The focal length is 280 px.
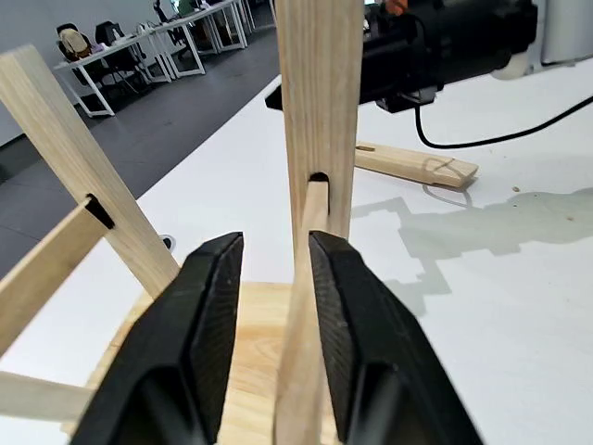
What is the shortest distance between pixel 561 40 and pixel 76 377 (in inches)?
18.70

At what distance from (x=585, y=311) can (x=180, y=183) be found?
1.898 ft

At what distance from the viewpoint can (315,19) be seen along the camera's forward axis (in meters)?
0.111

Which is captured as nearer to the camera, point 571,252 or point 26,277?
point 26,277

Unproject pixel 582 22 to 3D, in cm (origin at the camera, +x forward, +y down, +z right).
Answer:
(15.9, -12.4, 17.3)

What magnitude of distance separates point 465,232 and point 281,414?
0.916ft

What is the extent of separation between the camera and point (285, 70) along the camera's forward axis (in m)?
0.122

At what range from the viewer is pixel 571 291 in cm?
21.6

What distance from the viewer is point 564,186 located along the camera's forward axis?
0.959 ft

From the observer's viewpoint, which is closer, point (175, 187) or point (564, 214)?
point (564, 214)

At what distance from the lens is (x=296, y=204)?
0.161m

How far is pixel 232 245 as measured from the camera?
0.085m

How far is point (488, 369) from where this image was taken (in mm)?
193

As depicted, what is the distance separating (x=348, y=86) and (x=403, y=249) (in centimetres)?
20.5

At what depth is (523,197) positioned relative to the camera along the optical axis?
0.297 meters

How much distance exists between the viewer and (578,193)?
0.281 meters

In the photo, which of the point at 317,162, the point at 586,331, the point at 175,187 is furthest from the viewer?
the point at 175,187

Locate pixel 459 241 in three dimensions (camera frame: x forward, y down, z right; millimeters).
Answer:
(278, 9, 166)

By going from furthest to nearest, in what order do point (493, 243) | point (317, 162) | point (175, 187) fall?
point (175, 187)
point (493, 243)
point (317, 162)

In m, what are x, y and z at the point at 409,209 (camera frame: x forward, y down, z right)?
(0.330, -0.026, 0.138)

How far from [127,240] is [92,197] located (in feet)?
0.134

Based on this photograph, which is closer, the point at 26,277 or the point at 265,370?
the point at 26,277

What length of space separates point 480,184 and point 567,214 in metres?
0.084
